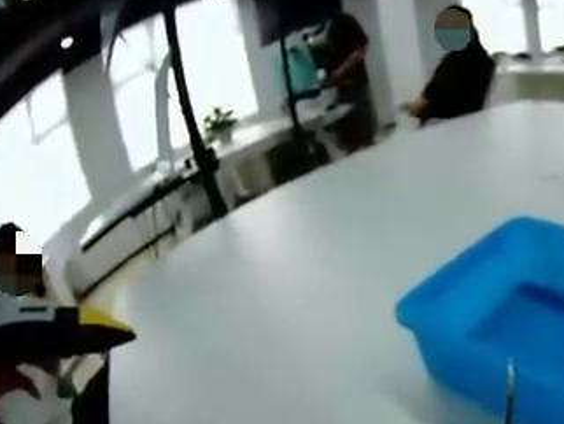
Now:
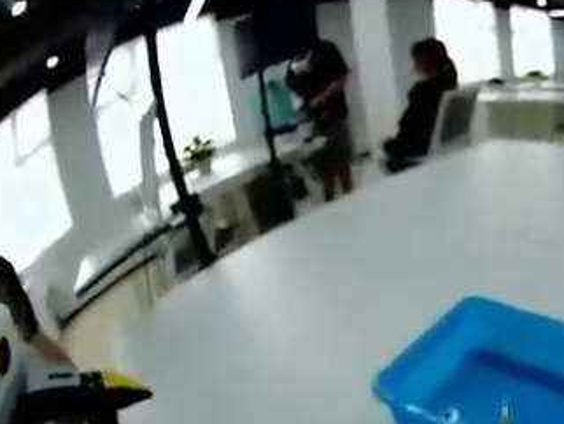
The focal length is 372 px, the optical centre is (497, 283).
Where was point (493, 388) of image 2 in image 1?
[541, 325]
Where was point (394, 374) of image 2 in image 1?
[423, 297]
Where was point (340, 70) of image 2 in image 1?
[360, 40]
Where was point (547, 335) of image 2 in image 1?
out of view
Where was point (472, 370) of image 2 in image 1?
[517, 304]
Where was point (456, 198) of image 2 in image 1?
[489, 148]
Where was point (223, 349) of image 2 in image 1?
[228, 293]
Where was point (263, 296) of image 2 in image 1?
[277, 241]
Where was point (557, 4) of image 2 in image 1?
out of view
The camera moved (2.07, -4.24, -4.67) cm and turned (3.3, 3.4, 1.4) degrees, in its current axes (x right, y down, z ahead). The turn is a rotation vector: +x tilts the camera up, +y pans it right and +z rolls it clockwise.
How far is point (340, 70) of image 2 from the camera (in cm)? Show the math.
In image 1: (360, 40)
Lens distortion: too large to triangulate
Estimated depth ≈ 185.1 cm
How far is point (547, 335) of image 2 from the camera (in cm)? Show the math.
In image 1: out of view, so can't triangulate
Estimated depth ≈ 28.9 cm
